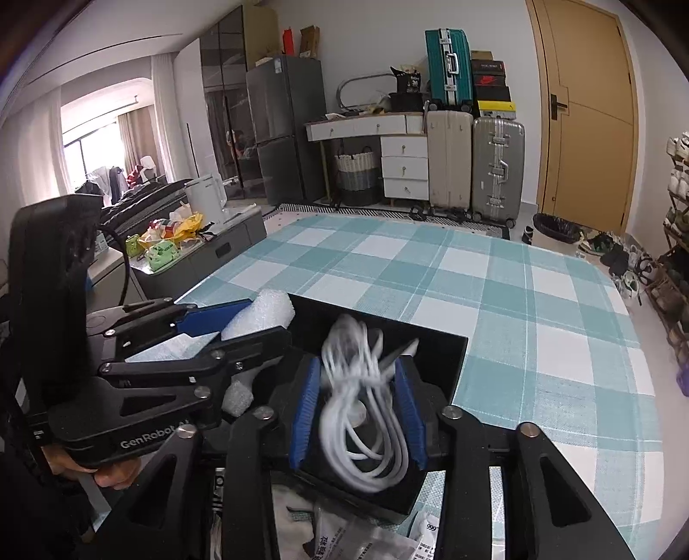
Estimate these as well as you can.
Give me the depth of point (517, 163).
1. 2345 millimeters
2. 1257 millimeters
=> 2.
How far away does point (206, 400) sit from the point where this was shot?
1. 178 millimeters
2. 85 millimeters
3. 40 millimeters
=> 2.
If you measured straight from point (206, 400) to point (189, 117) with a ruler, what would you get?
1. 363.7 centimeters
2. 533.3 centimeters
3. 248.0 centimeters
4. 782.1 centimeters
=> 1.
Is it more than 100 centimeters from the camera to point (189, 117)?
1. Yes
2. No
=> 1.
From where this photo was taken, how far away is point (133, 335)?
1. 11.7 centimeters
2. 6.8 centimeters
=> 1.
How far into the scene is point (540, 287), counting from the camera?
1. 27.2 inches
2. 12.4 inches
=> 2.
